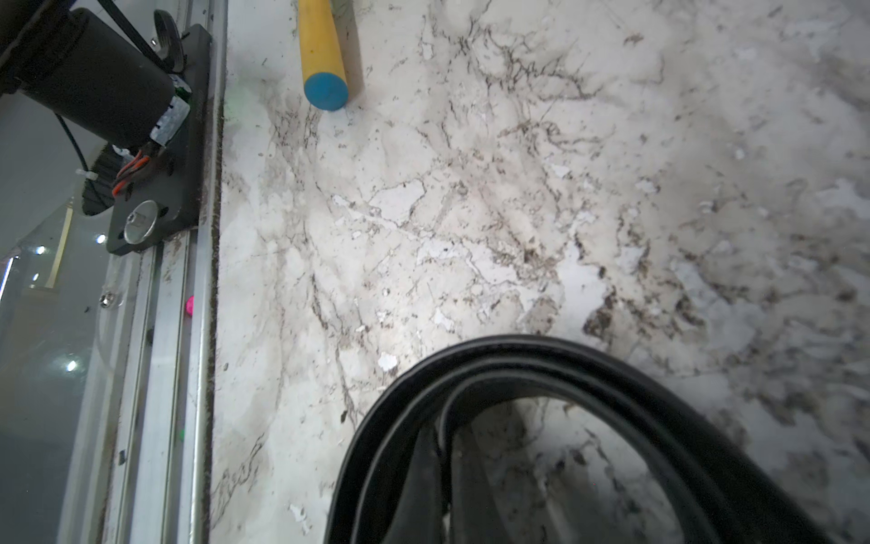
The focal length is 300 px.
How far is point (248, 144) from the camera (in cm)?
21.4
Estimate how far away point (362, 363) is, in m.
0.137
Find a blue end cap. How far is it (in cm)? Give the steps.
Pixel: (324, 85)
Edge pixels: (304, 91), (348, 91)
Span in pixels = 348 - 304 = 44 px
Physical span ≈ 2.5 cm
Distance = focal length · physical span / span in pixels = 300 · 2.5 / 44 = 17.0 cm
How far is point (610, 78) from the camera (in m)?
0.141
